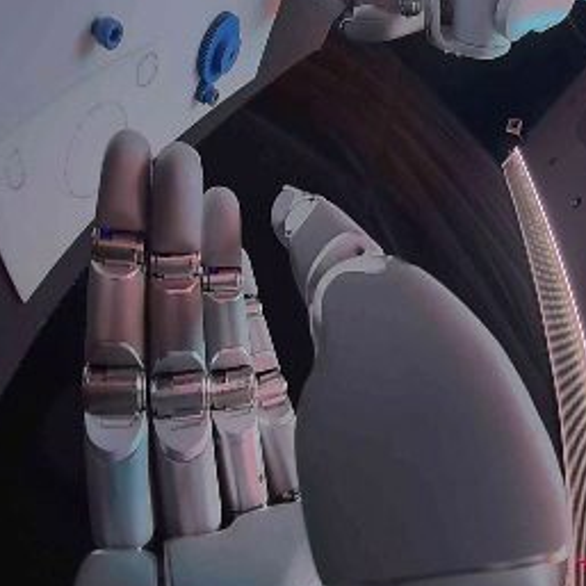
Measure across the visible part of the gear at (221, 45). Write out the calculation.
Physical span ≈ 8.0 cm
Endpoints: (194, 100), (236, 16)
Span in the image = √((236 − 194)² + (100 − 16)²) = 94 px
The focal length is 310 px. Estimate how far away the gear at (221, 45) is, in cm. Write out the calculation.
Distance from the camera = focal length × physical span ÷ span in the image = 310 × 8.0 ÷ 94 = 26.4 cm
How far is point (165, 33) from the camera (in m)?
0.17
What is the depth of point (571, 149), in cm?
211.3
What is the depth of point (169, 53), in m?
0.19
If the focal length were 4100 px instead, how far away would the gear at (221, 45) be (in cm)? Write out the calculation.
Distance from the camera = focal length × physical span ÷ span in the image = 4100 × 8.0 ÷ 94 = 348.9 cm
